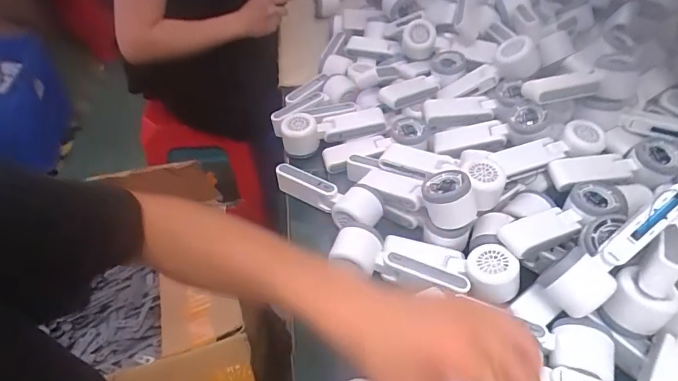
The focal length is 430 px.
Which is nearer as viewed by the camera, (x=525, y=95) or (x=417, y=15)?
(x=525, y=95)

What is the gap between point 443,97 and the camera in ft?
2.200

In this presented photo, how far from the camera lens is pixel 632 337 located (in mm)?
434

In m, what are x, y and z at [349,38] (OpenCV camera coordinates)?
(0.020, -0.288, 0.810)

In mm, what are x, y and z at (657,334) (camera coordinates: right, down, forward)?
(316, 143, 424)

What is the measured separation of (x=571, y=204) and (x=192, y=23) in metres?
0.735

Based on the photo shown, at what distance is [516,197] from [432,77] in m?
0.232

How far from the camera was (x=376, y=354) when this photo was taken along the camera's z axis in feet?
0.953

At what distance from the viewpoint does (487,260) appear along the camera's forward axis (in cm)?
49.6

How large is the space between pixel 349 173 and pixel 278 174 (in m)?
0.107

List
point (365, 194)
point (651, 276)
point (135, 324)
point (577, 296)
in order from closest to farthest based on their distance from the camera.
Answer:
1. point (651, 276)
2. point (577, 296)
3. point (365, 194)
4. point (135, 324)

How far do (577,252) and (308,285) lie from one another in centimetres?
29.7

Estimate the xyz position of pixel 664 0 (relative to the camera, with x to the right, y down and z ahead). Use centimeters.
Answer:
(74.3, -43.5, 97.6)

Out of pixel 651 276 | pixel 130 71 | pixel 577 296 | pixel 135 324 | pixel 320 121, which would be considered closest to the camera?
pixel 651 276

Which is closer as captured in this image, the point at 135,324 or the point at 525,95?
the point at 525,95

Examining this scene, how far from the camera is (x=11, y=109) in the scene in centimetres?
151.3

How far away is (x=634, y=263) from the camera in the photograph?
44.2 cm

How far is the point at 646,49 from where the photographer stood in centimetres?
70.6

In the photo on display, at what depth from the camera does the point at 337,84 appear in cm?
71.1

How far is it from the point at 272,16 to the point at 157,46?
309 millimetres

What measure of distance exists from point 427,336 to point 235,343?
49.1cm

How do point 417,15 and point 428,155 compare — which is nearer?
point 428,155

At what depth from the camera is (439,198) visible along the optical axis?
49.0cm
